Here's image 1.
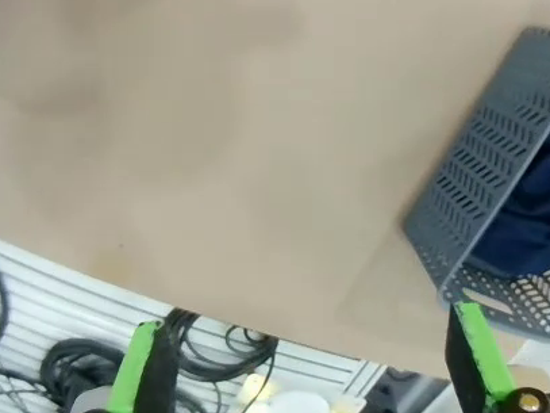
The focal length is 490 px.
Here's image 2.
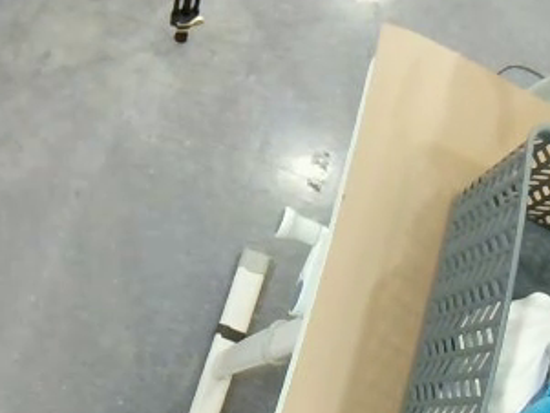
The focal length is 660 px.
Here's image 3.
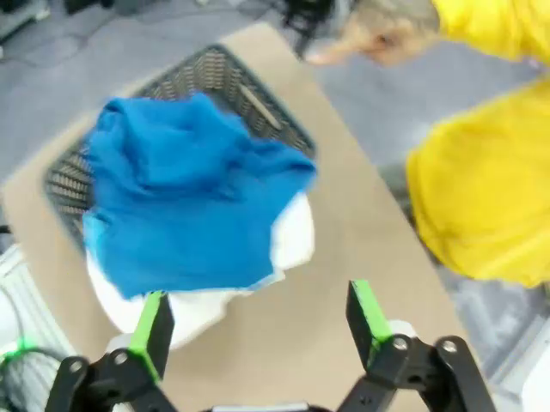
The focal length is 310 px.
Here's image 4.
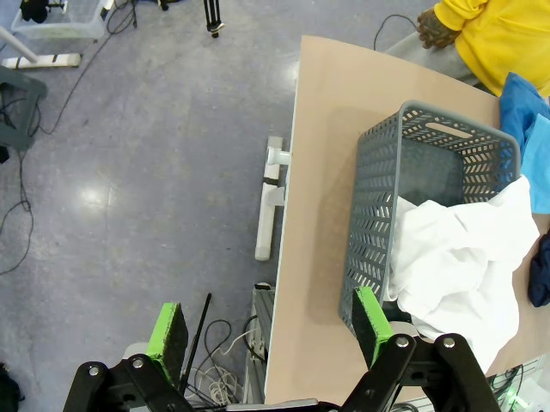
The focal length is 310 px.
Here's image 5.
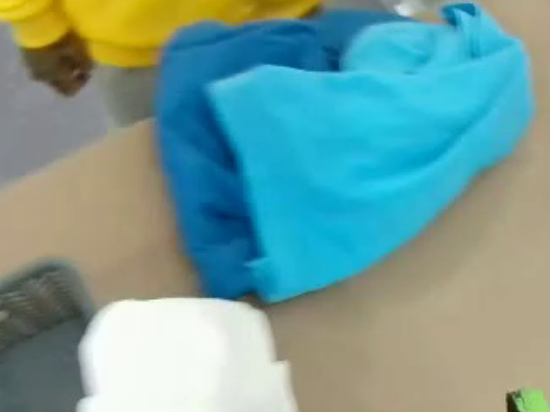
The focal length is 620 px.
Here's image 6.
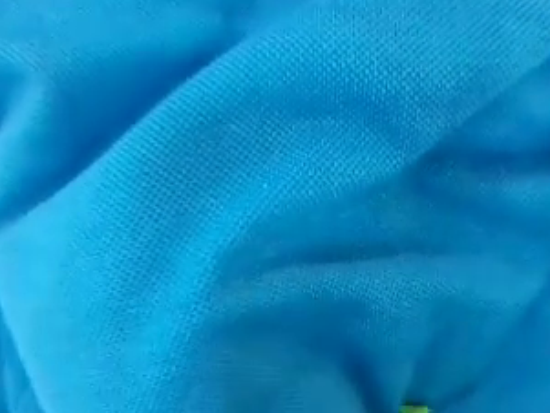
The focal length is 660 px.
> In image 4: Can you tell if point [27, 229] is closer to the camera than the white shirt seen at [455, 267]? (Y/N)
N
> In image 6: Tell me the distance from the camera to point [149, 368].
I'd estimate 9.9 centimetres.
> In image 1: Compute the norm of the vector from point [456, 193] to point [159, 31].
Best guess: 32.2 centimetres.
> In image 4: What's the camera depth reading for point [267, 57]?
Approximately 127.6 centimetres.
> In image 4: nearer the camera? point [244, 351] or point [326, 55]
I'd say point [326, 55].
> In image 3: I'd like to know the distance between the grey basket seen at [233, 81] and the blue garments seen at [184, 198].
Best guess: 25.2 centimetres.
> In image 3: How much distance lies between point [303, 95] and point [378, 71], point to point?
My estimate is 133.5 centimetres.
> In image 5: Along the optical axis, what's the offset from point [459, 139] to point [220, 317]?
That's about -8.8 centimetres.
